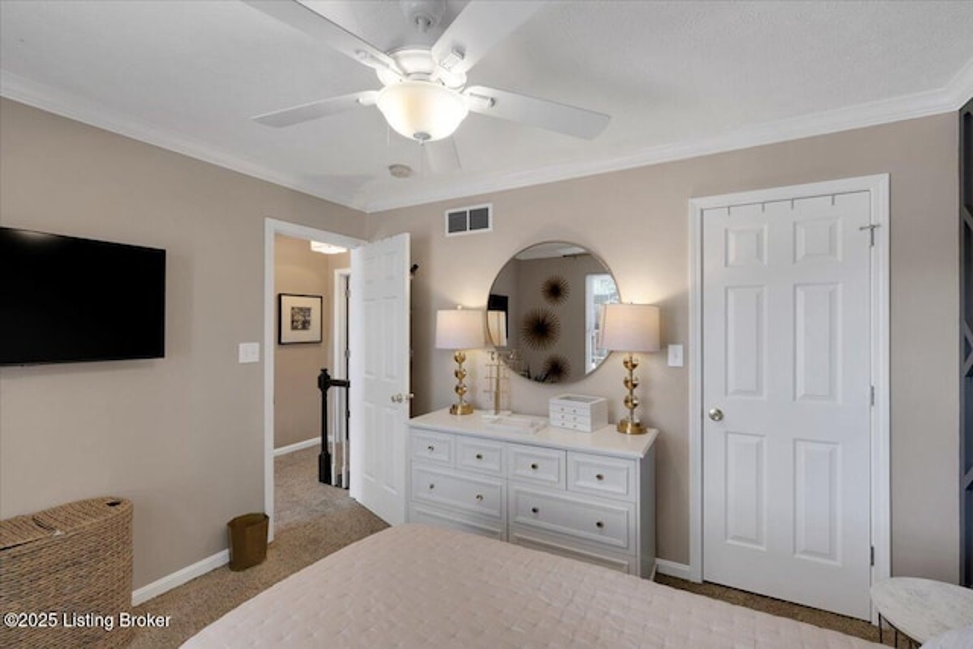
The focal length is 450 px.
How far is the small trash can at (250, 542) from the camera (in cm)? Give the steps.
Edge pixels: (247, 513), (247, 569)
True size ≈ 33.6 cm
Size in the image = 569 − 513 = 56 px
Depth = focal length × true size / size in the image = 450 × 33.6 / 56 = 270.0 cm
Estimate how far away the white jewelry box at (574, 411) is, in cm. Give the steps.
Edge pixels: (548, 411), (608, 415)
True size ≈ 35.1 cm
Size in the image = √((608 − 548)² + (415 − 411)²) = 60 px
Depth = focal length × true size / size in the image = 450 × 35.1 / 60 = 263.2 cm
